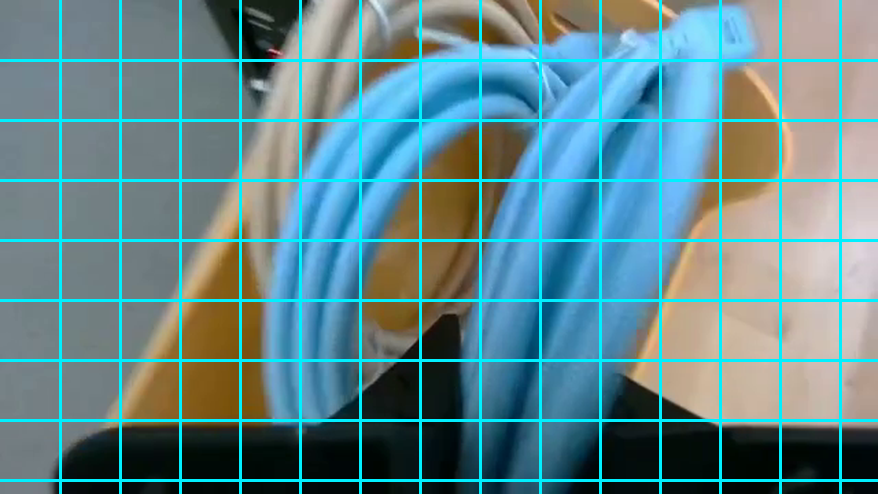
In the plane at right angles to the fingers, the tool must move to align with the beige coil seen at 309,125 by 40 mm left and 48 mm up.
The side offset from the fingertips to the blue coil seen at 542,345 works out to 6 mm right.
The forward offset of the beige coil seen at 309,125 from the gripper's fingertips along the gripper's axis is 8 mm.
